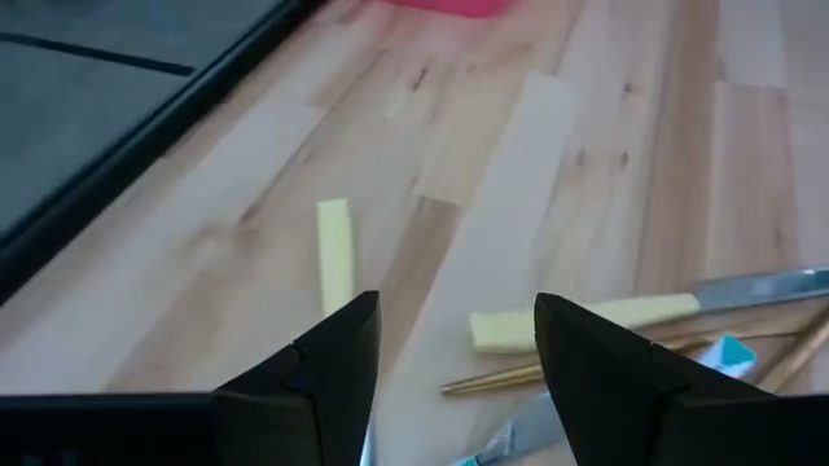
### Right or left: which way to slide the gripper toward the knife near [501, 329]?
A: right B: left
A

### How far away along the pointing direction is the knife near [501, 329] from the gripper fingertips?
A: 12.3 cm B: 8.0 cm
B

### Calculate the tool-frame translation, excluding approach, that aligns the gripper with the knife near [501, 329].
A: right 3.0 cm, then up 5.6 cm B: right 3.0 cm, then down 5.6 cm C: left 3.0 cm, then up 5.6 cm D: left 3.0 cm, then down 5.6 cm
B

